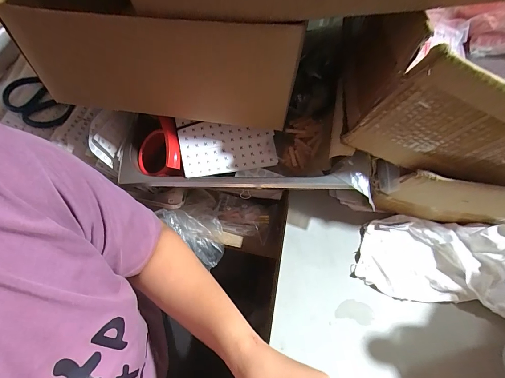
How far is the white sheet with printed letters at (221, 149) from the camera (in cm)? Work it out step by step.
Edge pixels: (180, 151), (273, 138)
Real size ≈ 12.6 cm
Size in pixels = √((273 − 180)² + (151 − 138)²) = 94 px
Focal length ≈ 290 px
Depth = focal length × real size / size in pixels = 290 × 12.6 / 94 = 38.9 cm
